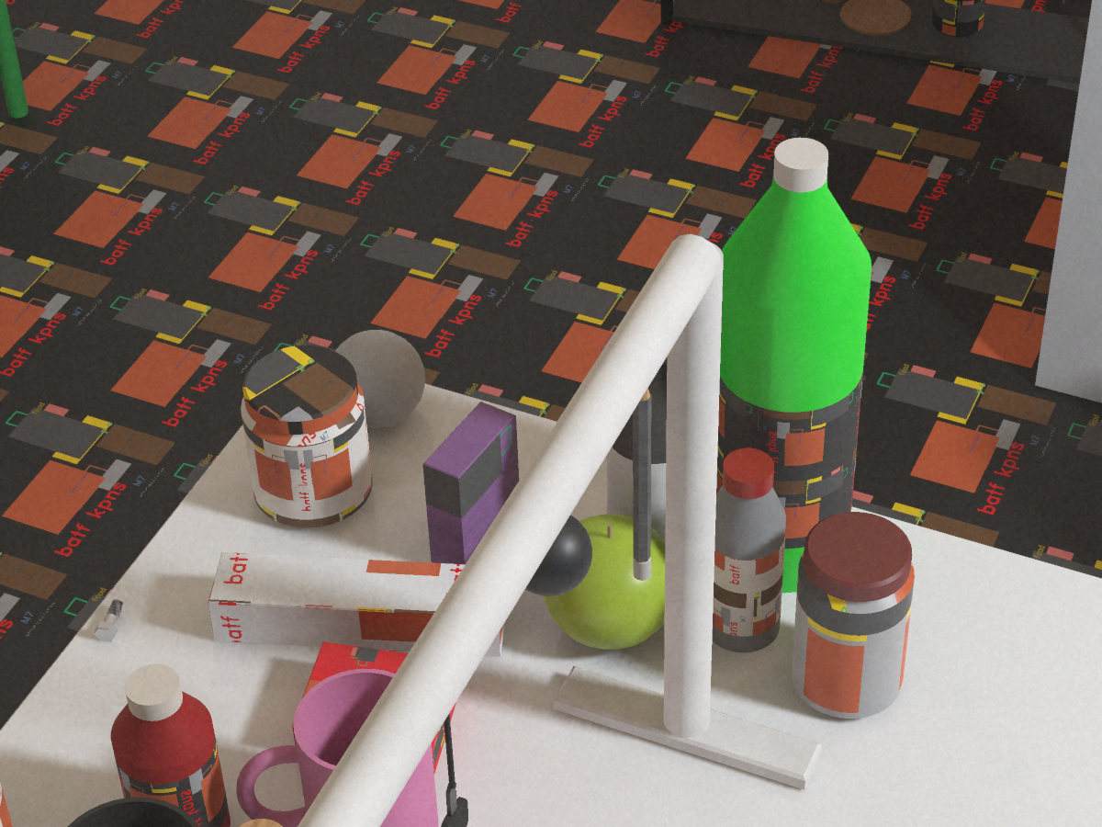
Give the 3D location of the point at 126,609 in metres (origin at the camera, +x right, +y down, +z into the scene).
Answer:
(-0.270, 0.124, 1.528)

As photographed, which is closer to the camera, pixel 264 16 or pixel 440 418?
pixel 440 418

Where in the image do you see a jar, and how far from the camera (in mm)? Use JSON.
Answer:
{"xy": [306, 436], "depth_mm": 1521}

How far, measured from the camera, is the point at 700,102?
11.089ft

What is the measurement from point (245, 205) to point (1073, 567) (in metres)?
1.216

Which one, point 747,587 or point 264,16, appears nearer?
point 747,587

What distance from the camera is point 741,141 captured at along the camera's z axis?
3310 mm

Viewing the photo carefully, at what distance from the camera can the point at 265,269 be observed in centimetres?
312.9

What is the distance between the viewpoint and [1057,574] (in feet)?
5.019

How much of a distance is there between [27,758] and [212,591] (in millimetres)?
150

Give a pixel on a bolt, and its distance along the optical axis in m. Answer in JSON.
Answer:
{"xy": [109, 622], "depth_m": 1.503}

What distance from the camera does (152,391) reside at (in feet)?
9.705

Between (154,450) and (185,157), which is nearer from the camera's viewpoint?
(154,450)

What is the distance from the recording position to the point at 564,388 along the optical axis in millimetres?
2944

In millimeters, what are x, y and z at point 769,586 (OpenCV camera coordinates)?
(132, 105, 1454)

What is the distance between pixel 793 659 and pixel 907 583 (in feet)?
0.320

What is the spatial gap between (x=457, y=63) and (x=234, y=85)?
321mm

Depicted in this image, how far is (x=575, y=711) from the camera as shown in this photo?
144.8cm

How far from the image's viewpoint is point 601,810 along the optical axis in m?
1.400
